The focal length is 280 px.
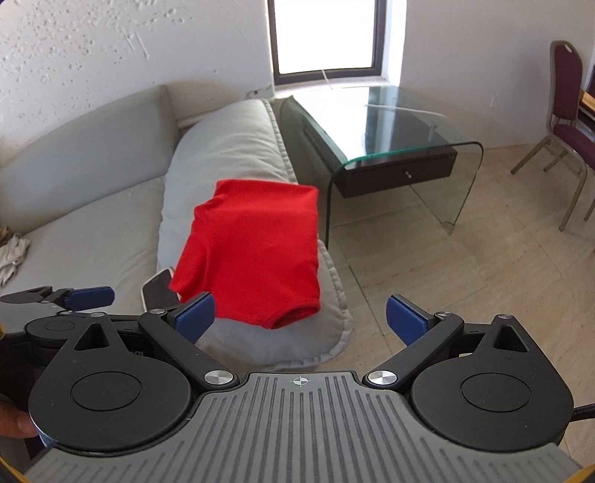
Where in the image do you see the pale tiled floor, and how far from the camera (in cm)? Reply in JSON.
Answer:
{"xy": [465, 289], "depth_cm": 82.8}

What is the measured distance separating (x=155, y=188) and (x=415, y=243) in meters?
0.878

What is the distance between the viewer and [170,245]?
18.95 inches

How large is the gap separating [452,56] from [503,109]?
22.27 inches

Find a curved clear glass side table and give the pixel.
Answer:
(402, 122)

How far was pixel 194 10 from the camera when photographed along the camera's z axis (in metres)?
0.561

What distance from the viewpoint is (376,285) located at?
870 mm

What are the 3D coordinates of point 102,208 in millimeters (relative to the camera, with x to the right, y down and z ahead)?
(-580, -84, 643)

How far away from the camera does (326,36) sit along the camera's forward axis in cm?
85.0

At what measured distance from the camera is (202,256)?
398 millimetres

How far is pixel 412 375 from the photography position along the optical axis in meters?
0.061

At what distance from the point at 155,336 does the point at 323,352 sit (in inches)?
13.16

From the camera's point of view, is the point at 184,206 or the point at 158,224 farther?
the point at 158,224

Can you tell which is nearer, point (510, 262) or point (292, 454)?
point (292, 454)

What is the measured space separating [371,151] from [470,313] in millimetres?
603

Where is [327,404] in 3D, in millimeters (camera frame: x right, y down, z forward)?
(5, 35, 51)

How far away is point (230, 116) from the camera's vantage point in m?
0.685

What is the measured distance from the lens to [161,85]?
67.1cm

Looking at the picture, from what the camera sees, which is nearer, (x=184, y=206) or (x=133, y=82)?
(x=184, y=206)
